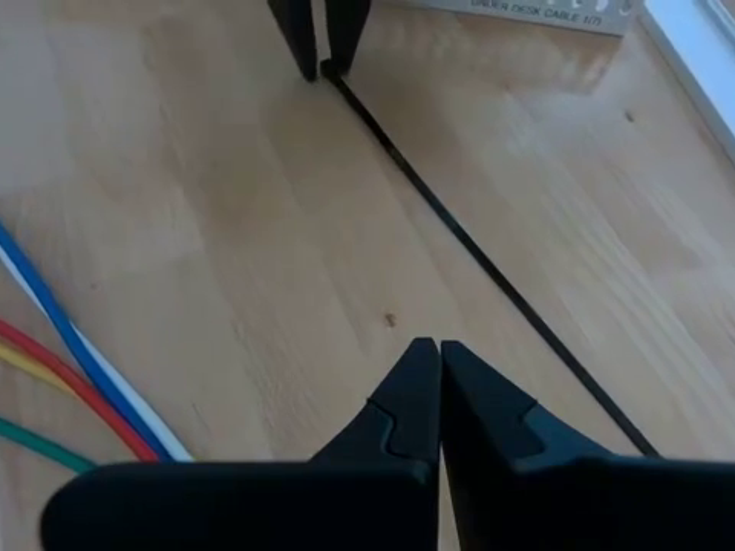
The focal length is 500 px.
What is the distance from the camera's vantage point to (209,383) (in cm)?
19.2

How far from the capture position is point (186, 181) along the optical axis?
235mm

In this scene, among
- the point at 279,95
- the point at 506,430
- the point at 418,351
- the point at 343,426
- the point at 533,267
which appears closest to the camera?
the point at 506,430

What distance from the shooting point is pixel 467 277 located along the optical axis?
0.716 ft

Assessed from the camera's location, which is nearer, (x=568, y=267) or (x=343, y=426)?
(x=343, y=426)

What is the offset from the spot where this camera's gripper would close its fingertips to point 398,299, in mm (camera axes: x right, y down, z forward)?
(-1, -9, 103)

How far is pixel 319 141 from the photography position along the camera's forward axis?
0.821 ft

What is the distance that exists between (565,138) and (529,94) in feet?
0.116

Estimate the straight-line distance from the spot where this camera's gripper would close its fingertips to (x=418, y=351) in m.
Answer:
0.014

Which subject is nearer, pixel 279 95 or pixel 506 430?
pixel 506 430

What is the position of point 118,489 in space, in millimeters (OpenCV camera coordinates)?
(-18, 15, 35)

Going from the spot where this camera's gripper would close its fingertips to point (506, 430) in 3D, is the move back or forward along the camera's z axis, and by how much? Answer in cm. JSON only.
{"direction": "back", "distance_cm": 4.4}

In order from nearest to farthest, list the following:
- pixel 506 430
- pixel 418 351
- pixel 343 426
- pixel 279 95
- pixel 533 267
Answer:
pixel 506 430, pixel 418 351, pixel 343 426, pixel 533 267, pixel 279 95

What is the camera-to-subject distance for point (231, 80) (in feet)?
0.876

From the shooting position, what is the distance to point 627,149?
259 millimetres

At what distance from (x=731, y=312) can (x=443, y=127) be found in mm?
162

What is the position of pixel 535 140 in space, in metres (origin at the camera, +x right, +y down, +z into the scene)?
(0.088, -0.071, 0.258)

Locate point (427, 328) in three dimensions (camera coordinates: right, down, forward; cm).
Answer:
(2.5, 2.2, 20.6)

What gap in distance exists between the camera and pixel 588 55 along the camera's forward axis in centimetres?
29.2

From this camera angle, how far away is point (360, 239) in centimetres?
22.5

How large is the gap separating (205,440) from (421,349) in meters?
0.119

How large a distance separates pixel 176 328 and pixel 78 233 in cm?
6.6

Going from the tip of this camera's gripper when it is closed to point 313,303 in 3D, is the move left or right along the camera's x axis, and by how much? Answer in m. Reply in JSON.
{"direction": "left", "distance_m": 0.037}

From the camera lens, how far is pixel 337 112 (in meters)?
0.260

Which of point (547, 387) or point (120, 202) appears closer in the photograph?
point (547, 387)

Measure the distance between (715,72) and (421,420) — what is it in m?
0.327

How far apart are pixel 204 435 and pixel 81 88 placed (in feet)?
0.638
